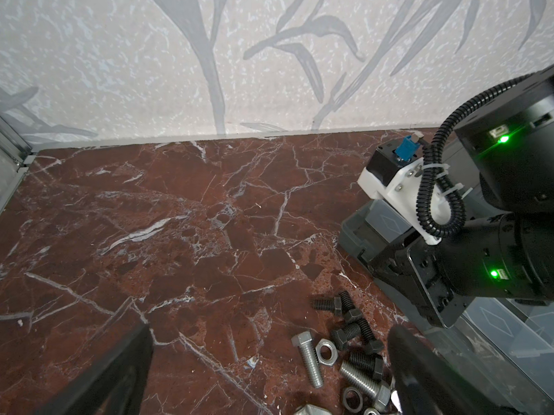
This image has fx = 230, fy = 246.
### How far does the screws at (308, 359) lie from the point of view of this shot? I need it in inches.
Approximately 10.1 in

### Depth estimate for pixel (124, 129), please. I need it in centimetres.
Approximately 46.2 cm

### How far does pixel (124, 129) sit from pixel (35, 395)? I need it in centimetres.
Approximately 40.2 cm

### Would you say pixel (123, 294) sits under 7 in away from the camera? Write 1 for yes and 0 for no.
0

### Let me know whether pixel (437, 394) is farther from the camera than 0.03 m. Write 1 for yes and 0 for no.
1

